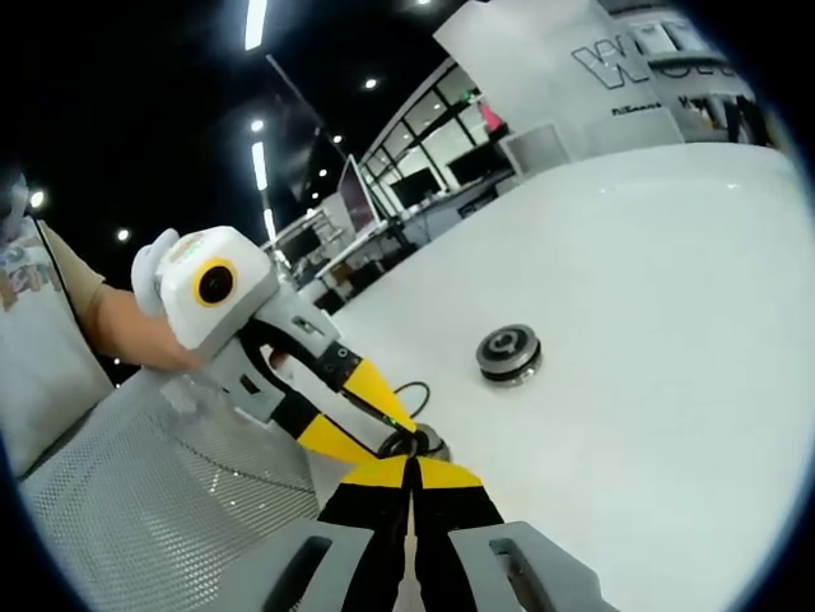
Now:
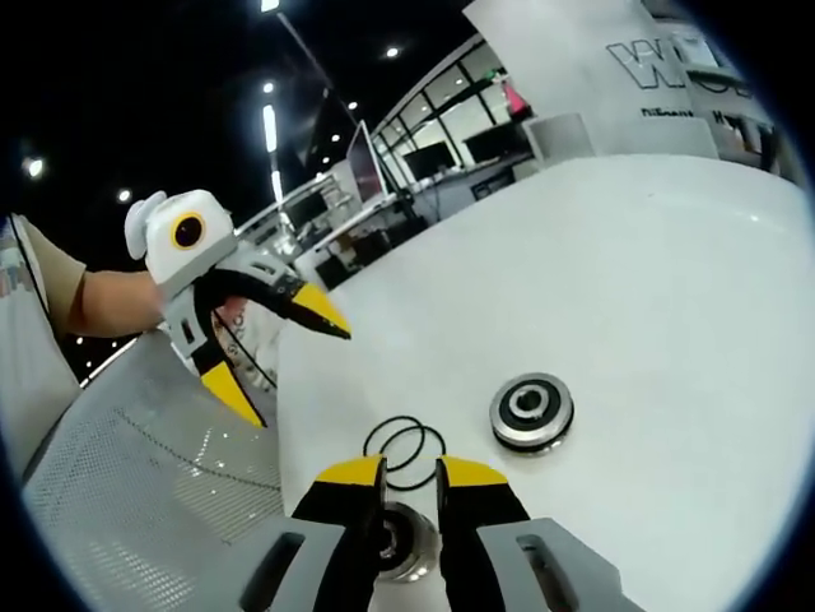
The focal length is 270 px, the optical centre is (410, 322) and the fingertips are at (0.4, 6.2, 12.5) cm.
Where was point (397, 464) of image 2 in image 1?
[412, 413]
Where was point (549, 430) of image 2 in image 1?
[520, 357]
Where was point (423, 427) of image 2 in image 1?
[427, 386]
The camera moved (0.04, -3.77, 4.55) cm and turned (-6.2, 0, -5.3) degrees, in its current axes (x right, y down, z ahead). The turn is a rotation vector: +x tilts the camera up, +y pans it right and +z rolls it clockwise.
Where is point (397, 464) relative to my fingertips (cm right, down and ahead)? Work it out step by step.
Match in image 1: (412, 413)
Lens distortion: too large to triangulate
Depth by eye ~ 14.5 cm
Right of the camera ~ -0.8 cm
Down from the camera ~ 8.5 cm
Offset = (right, down, depth) - fingertips = (-0.8, 8.5, 14.5) - (0.4, 6.2, 12.5) = (-1.2, 2.3, 2.0) cm
If I closed now, would that point be between the fingertips? no
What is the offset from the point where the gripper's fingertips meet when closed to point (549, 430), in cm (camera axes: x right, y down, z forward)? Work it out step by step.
Match in image 1: (520, 357)
Lens distortion: too large to triangulate
Depth by eye ~ 10.1 cm
Right of the camera ~ 6.1 cm
Down from the camera ~ 4.8 cm
Offset = (right, down, depth) - fingertips = (6.1, 4.8, 10.1) - (0.4, 6.2, 12.5) = (5.7, -1.4, -2.4) cm
If I closed now, would that point be between the fingertips? no
